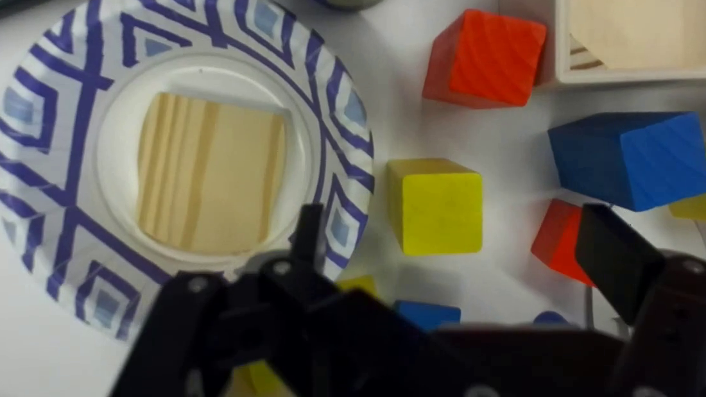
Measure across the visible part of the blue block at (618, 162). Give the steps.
Physical size ≈ 6.2 cm
Edge pixels: (559, 176), (704, 143)
Size in pixels = √((704 − 559)² + (176 − 143)²) = 149 px
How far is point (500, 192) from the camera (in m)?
0.231
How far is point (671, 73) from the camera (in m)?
0.172
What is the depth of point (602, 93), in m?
0.234
